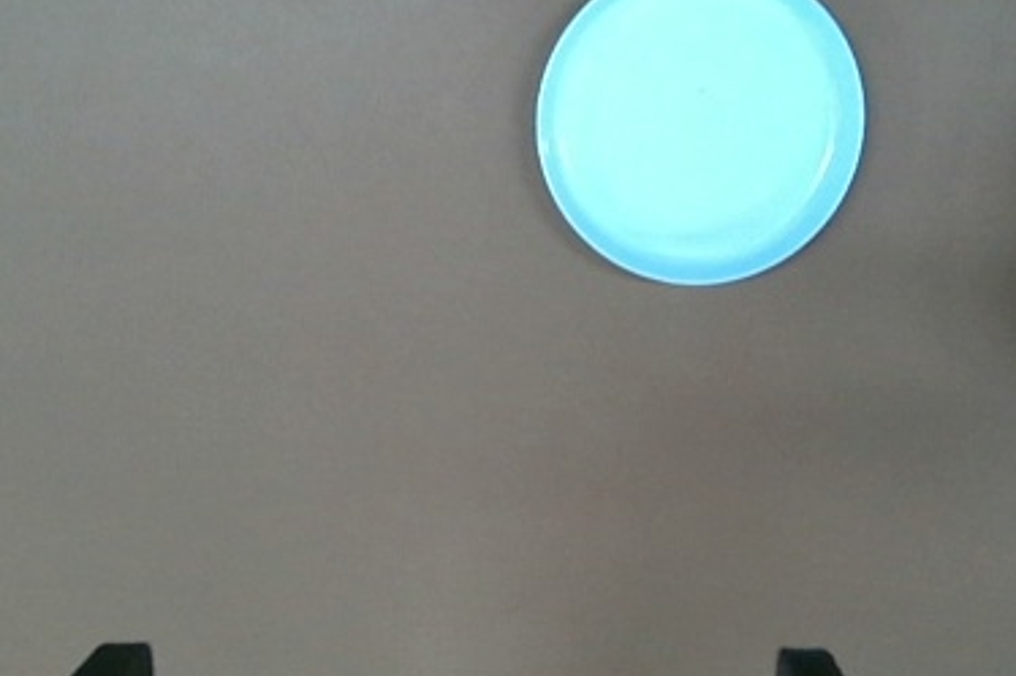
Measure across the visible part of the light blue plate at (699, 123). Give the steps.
Real span: about 18.4 cm
Edges: (539, 119), (862, 119)
Span in pixels = 862 - 539 = 323 px
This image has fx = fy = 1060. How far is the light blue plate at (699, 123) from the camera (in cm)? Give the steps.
Depth = focal length * real span / span in pixels = 1060 * 18.4 / 323 = 60.4 cm
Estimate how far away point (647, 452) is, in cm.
65.7
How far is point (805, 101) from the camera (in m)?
0.606
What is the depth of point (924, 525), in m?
0.655
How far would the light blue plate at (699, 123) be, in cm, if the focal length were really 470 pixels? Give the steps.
Depth = focal length * real span / span in pixels = 470 * 18.4 / 323 = 26.8 cm
